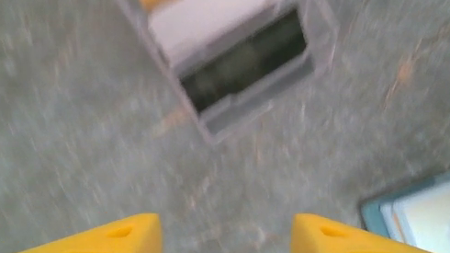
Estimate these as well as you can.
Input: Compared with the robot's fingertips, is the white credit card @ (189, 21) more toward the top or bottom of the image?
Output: top
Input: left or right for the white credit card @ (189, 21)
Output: left
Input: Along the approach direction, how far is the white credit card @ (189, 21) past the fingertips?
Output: ~14.1 cm
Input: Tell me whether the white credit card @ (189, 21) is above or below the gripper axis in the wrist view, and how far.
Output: 1.9 cm up
